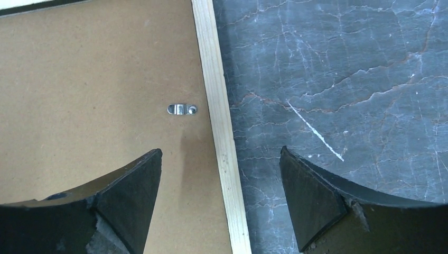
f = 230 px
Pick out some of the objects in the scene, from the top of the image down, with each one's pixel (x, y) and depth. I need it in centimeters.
brown board with wooden frame: [87, 89], 18.2 cm
small metal clip: [179, 109], 18.1 cm

